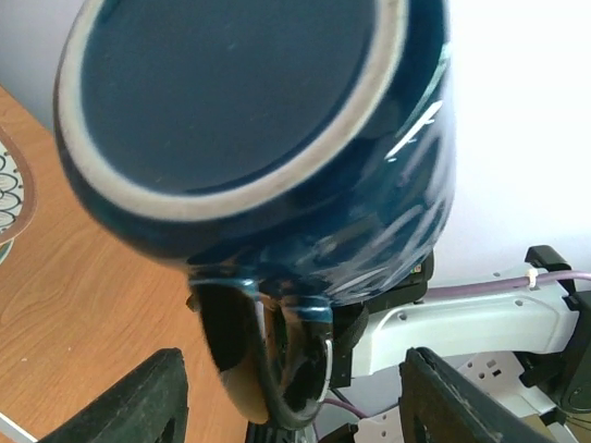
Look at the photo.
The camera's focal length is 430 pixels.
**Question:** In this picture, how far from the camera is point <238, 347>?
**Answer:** About 3.3 in from the camera.

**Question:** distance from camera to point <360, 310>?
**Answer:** Close to 12.0 in.

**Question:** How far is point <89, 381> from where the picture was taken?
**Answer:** Its depth is about 16.6 in.

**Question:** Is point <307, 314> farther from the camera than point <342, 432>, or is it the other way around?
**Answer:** That's point <342, 432>.

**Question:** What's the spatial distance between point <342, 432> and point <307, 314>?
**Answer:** Straight line: 17.6 in.

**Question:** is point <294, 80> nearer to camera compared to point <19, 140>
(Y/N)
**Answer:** Y

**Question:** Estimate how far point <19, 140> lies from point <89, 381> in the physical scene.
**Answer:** Around 13.1 in.

